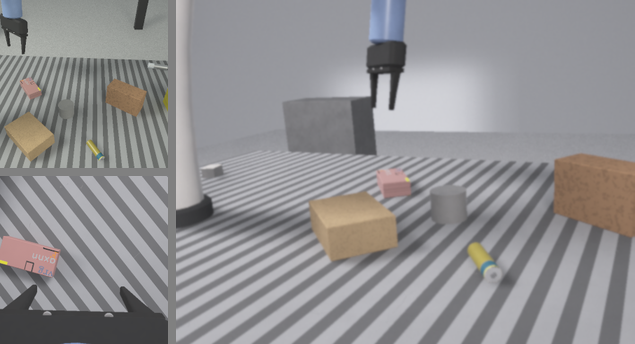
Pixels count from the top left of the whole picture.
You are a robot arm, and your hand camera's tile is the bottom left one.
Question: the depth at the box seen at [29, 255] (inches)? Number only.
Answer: 9.9

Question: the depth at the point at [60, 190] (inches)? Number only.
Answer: 10.3

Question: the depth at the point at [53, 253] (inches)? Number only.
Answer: 9.9

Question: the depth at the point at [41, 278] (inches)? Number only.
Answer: 10.9

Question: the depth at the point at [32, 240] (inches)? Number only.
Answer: 10.6

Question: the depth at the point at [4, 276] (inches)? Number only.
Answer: 10.9

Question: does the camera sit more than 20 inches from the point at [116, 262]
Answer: No

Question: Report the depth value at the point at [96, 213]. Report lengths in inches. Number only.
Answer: 10.5

